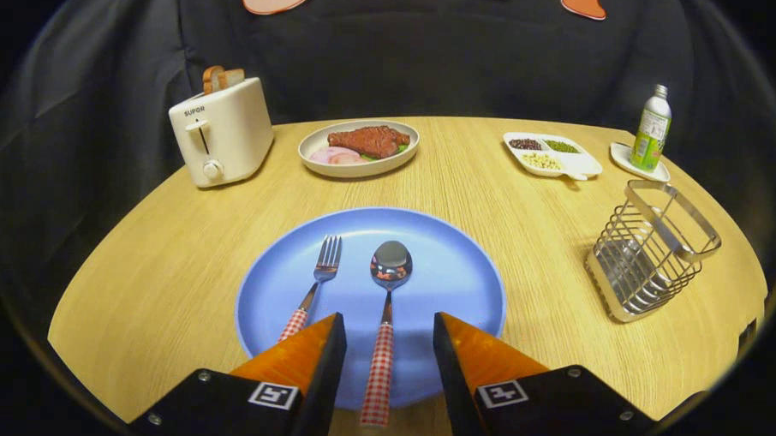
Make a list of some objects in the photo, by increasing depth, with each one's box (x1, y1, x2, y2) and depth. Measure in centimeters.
- blue plate: [236, 207, 505, 410], 22.6 cm
- fork with checkered handle: [278, 236, 342, 341], 24.3 cm
- white toaster: [169, 78, 274, 188], 35.0 cm
- bread slice: [203, 65, 245, 95], 35.6 cm
- white divided plate: [503, 132, 603, 178], 37.1 cm
- white divided plate: [610, 143, 671, 182], 41.5 cm
- brown cooked meat: [328, 126, 410, 159], 44.2 cm
- white divided plate: [298, 119, 420, 178], 48.8 cm

